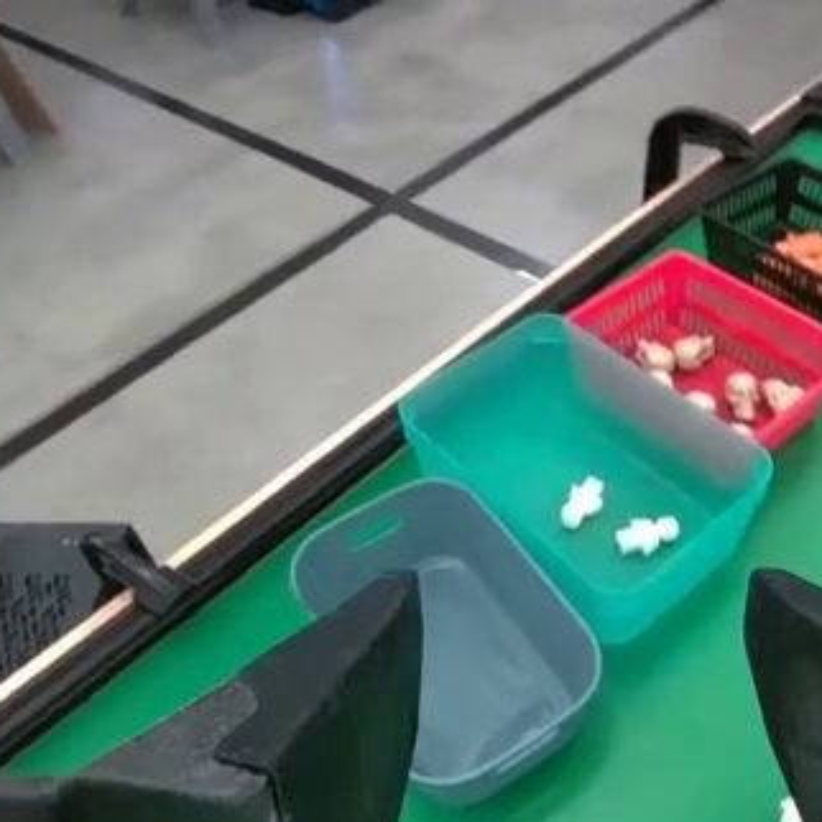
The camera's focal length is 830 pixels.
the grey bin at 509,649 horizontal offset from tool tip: left 0.4in
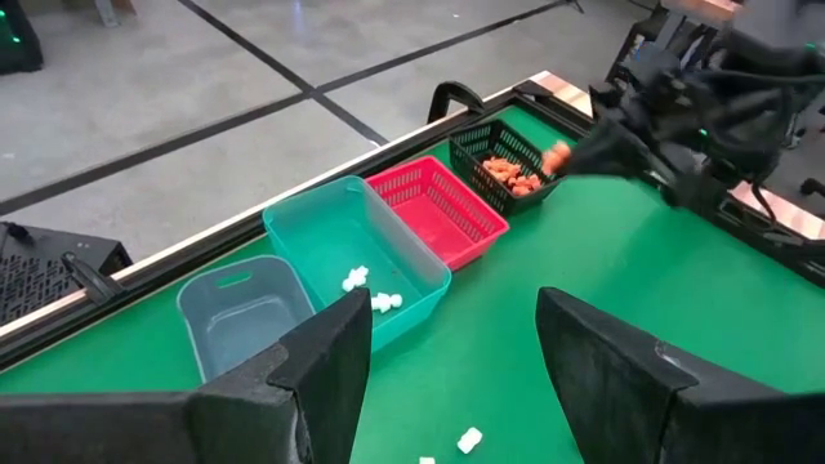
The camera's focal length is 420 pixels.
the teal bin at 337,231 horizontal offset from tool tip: left 4.3in
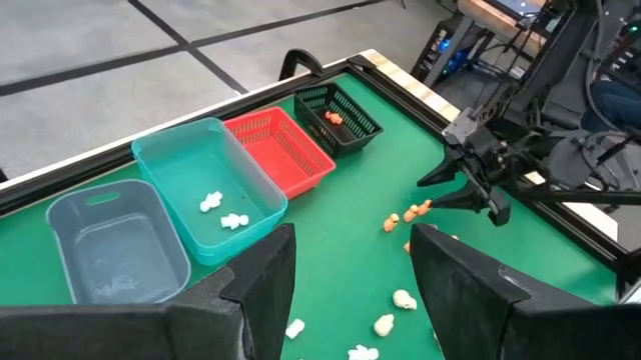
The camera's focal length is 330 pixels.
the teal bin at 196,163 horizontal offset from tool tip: left 8.0in
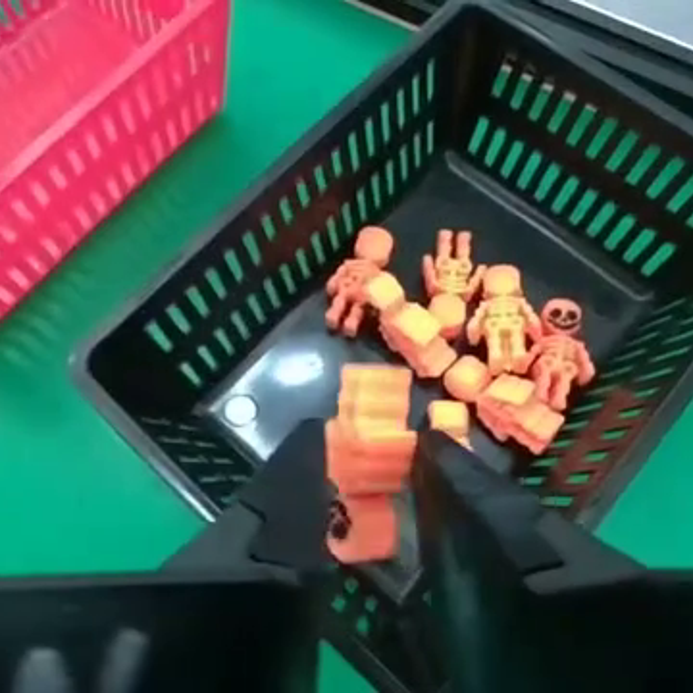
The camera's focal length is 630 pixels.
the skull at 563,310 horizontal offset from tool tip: right 2.5in
